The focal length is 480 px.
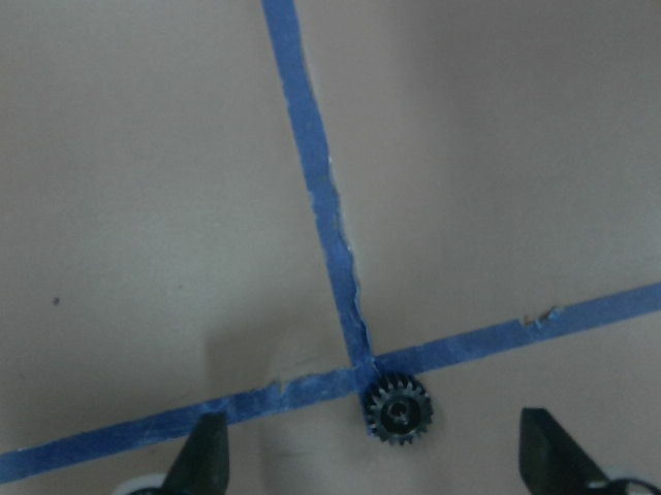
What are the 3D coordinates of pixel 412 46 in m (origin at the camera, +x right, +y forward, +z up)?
(0.026, 0.154, 0.065)

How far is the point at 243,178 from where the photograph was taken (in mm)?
156

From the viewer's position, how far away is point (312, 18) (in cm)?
15.2

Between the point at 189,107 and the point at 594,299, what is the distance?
150mm

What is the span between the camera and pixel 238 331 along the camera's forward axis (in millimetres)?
161

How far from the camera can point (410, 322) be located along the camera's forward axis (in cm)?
16.3

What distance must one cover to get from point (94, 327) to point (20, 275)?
0.029m

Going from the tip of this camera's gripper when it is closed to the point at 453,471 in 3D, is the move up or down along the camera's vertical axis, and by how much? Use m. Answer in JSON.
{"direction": "down", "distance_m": 0.021}

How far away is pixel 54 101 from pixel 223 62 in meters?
0.055

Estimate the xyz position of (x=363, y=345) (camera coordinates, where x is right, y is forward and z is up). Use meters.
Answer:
(0.010, 0.163, -0.033)

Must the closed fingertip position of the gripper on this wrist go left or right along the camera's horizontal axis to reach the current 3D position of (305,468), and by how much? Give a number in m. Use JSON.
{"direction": "left", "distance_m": 0.022}

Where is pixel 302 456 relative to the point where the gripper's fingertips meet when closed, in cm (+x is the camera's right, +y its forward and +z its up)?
(-2.3, 0.6, -1.4)

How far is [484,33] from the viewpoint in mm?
155

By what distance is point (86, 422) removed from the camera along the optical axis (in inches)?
6.36

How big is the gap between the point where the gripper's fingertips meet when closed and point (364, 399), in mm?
8

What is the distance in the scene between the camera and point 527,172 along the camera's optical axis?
0.160m

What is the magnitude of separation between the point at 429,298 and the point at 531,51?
0.088 m

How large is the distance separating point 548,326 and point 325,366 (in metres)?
0.078

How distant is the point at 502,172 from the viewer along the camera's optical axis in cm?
15.9

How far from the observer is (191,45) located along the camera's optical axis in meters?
0.151

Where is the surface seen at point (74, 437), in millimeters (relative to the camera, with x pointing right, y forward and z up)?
(-87, 162, -64)

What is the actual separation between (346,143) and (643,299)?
0.381 feet
